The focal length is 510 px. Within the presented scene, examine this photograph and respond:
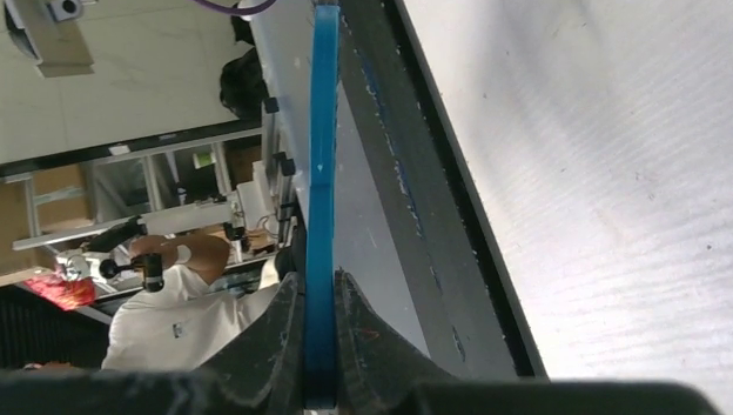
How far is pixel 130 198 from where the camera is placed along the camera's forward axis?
3058 millimetres

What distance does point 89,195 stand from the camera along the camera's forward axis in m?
2.609

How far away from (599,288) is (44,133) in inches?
116.54

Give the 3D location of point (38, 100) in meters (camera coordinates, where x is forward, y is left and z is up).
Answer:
(2.548, 1.748, 0.571)

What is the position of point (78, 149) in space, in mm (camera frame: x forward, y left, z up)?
(2558, 1533, 309)

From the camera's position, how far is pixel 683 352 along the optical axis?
183 mm

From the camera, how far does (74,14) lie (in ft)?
2.983

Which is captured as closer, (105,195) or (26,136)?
(26,136)

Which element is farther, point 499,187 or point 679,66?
point 499,187

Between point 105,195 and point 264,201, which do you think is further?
point 105,195

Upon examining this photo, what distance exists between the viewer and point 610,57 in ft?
0.612

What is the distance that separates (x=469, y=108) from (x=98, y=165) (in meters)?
2.872

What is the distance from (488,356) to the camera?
329 millimetres

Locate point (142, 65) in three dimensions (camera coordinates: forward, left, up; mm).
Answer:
(2716, 1245, 790)

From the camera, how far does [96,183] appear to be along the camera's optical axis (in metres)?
2.699

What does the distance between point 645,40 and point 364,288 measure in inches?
17.87

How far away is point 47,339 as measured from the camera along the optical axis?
3585 mm

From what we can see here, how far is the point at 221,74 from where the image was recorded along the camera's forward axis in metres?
2.637

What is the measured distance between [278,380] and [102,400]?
4.4 cm

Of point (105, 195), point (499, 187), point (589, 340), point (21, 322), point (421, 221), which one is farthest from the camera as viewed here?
point (21, 322)

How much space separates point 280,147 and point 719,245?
0.868 metres

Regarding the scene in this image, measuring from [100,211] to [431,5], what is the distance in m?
2.831

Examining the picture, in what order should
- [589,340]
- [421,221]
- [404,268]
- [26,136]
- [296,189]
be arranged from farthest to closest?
[26,136], [296,189], [404,268], [421,221], [589,340]
